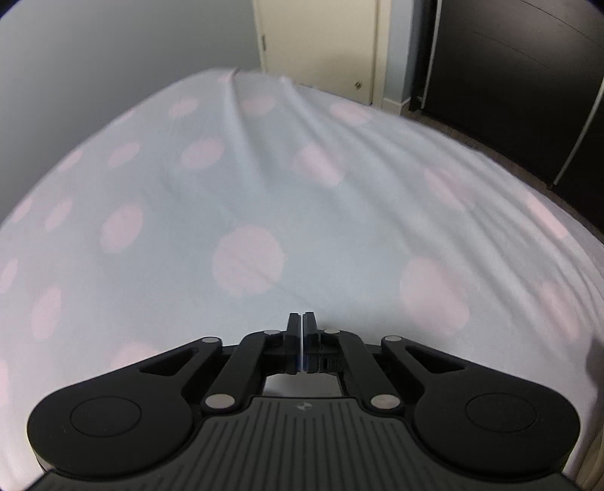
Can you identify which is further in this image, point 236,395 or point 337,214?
point 337,214

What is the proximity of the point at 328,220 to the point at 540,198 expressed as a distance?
0.871ft

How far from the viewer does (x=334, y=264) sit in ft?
0.709

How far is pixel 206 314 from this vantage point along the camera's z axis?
0.654ft

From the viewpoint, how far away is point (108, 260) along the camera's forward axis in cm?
23.0

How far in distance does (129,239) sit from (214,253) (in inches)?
4.07

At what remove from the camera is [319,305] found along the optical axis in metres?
0.199

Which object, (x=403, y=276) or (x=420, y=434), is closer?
(x=420, y=434)

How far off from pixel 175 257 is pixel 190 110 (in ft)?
0.930

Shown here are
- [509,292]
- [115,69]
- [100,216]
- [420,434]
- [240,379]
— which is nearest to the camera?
[420,434]

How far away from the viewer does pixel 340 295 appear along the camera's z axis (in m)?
0.203

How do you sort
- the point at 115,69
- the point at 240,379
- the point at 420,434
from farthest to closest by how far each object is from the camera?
the point at 115,69
the point at 240,379
the point at 420,434

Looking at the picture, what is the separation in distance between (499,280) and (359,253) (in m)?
0.126

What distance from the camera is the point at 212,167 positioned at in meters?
0.289

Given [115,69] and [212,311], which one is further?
[115,69]

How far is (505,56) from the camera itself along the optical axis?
26.49 inches

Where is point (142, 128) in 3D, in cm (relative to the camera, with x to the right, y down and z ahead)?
(-26.8, -20.3, 36.4)

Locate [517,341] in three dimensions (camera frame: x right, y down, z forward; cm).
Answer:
(16.7, 7.0, 16.8)

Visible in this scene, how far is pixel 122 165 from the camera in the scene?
0.312m

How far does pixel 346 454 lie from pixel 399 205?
0.763ft

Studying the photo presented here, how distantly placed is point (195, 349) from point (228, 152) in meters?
0.275

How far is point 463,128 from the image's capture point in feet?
3.542

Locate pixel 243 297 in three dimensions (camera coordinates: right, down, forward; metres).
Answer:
(-0.048, 0.034, 0.206)
